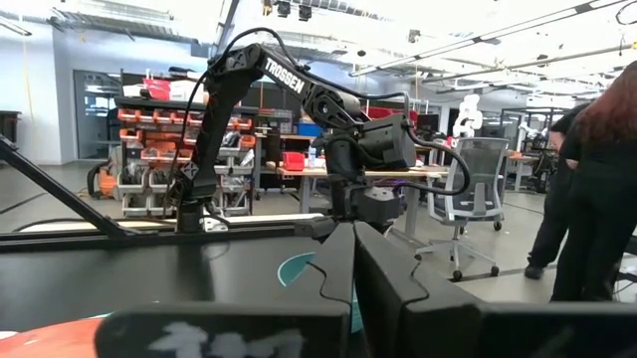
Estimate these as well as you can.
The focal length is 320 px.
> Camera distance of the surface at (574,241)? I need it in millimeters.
1718
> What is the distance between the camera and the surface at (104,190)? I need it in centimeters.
307.2
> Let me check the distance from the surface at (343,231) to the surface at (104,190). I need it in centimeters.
364.7
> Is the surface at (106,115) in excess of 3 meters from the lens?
yep
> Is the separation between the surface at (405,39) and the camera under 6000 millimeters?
yep
